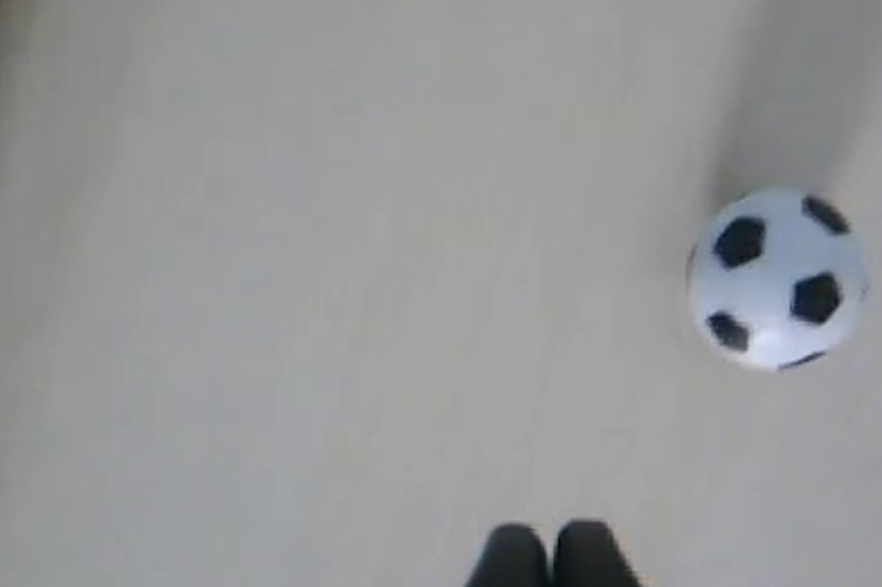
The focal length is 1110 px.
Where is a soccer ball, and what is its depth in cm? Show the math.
Location: (777, 266)
Edges: (695, 320), (856, 240)
Size in pixels = sqrt((856 - 695)^2 + (320 - 240)^2) = 180 px
Actual size ≈ 3.4 cm
Distance from the camera = focal length * actual size / size in pixels = 1110 * 3.4 / 180 = 21.0 cm
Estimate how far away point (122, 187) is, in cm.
21.2
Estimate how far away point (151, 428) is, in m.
0.222
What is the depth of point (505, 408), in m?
0.238
